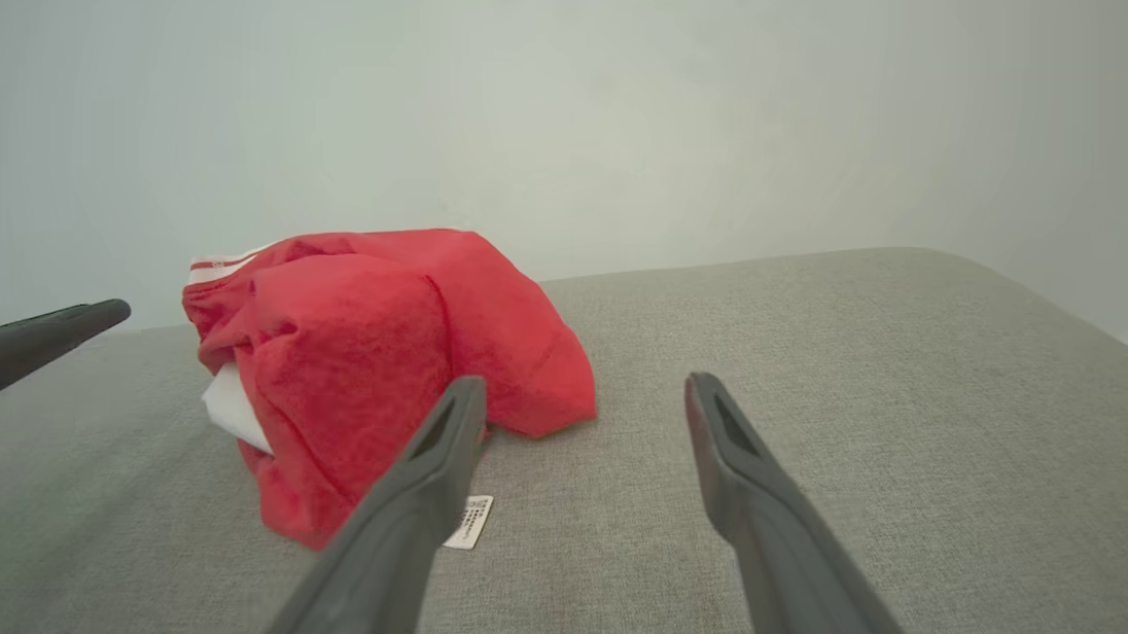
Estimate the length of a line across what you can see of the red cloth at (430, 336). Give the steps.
Actual span ≈ 13.1 cm
Edge pixels: (253, 408), (543, 292)
Apparent span = √((543 − 253)² + (408 − 292)²) = 312 px
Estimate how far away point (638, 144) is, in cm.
58.4
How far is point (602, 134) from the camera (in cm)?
57.9
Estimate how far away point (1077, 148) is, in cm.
58.4
